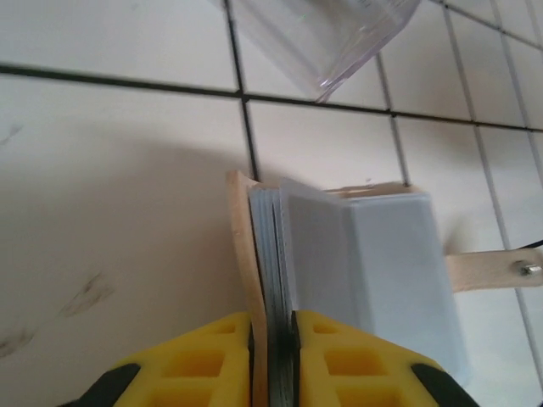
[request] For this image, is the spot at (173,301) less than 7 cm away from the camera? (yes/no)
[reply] no
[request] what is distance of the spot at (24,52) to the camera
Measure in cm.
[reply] The spot at (24,52) sits about 10.3 cm away.
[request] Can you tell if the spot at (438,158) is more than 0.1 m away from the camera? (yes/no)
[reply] yes
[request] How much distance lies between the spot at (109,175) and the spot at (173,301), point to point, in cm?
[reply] About 4.6 cm.
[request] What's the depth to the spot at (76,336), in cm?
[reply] Roughly 9.6 cm.
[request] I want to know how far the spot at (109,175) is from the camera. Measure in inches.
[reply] Roughly 4.3 in from the viewpoint.
